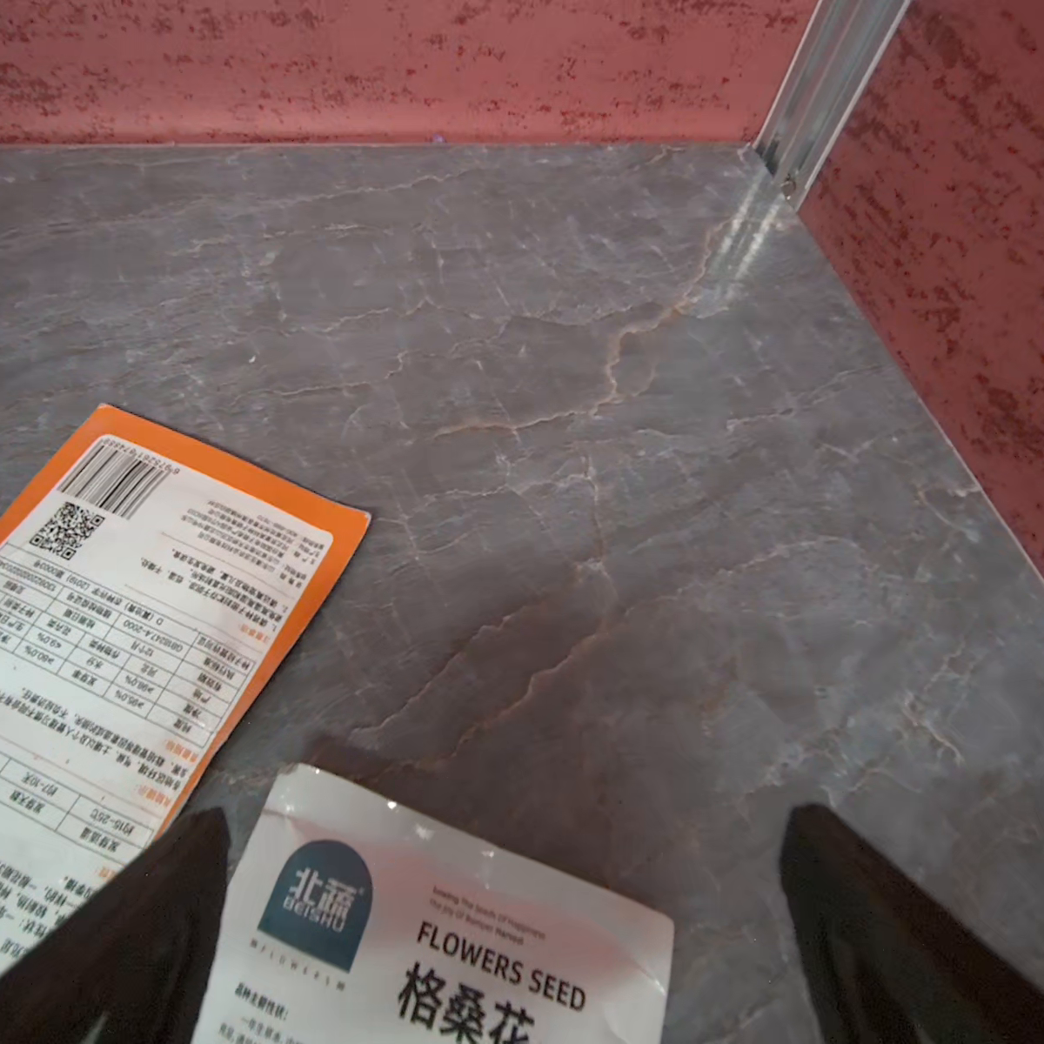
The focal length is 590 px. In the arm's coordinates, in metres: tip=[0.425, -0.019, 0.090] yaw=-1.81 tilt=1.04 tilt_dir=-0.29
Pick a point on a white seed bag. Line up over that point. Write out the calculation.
White seed bag: at (393, 929)
Going straight down, the gripper lands at: (476, 875)
Offset right in the picture ≈ -0.021 m
Offset up in the picture ≈ -0.011 m
Picture right, in the arm's axes = (cos(yaw), sin(yaw)) = (cos(-1.81), sin(-1.81)) = (-0.237, -0.972)
Picture up, in the arm's axes = (-sin(yaw), cos(yaw)) = (0.972, -0.237)
Move = offset right · picture right + offset up · picture up = -0.021 · (-0.237, -0.972) + (-0.011) · (0.972, -0.237) = (-0.006, 0.023) m
New position = tip + move = (0.425, -0.019) + (-0.006, 0.023) = (0.419, 0.004) m
Distance to move = √((-0.006)² + 0.023²) = 0.024 m
Already lined up (within 0.02 m)? 0.024 ≥ 0.02, so no
